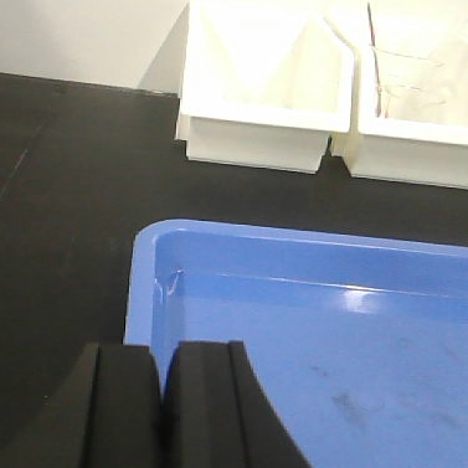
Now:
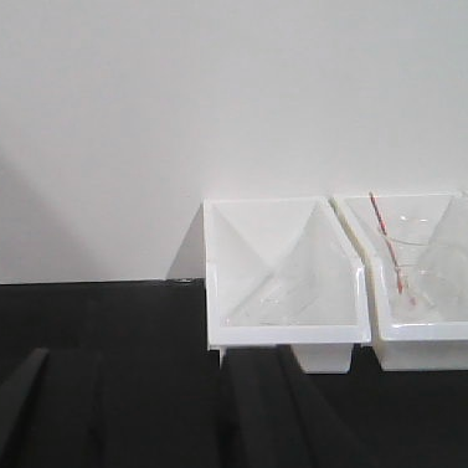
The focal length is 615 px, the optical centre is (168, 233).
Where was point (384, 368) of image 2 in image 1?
[353, 173]
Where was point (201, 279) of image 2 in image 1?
[175, 92]
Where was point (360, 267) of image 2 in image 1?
[349, 57]
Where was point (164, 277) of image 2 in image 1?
[136, 85]
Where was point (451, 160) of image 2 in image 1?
out of view
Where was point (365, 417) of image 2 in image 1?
[329, 204]
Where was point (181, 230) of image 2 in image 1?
[162, 32]
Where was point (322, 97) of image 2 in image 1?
out of view
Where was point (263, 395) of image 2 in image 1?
on the gripper
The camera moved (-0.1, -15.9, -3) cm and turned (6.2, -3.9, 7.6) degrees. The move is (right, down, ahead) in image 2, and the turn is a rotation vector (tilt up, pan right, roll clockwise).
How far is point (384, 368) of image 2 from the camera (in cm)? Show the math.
In image 1: (353, 173)
Lens distortion: small
With the camera's turn undone = (353, 173) rotated by (-6.2, 3.9, -7.6) degrees = (393, 212)
Disparity in y = 212 - 368 = -156 px
Pixels from centre = 212 - 233 = -21 px
Depth = (focal length × move down - pixels from centre × move ahead) / disparity = (615 × (-15.9) - (-21) × (-3)) / (-156) = (-9778.5 - 63) / (-156) = -9841.5 / (-156) = 63.1 cm
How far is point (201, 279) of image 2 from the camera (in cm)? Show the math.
In image 1: (175, 92)
Lens distortion: small
With the camera's turn undone = (175, 92) rotated by (-6.2, 3.9, -7.6) degrees = (202, 158)
Disparity in y = 158 - 279 = -121 px
Pixels from centre = 158 - 233 = -75 px
Depth = (focal length × move down - pixels from centre × move ahead) / disparity = (615 × (-15.9) - (-75) × (-3)) / (-121) = (-9778.5 - 225) / (-121) = -10003.5 / (-121) = 82.7 cm
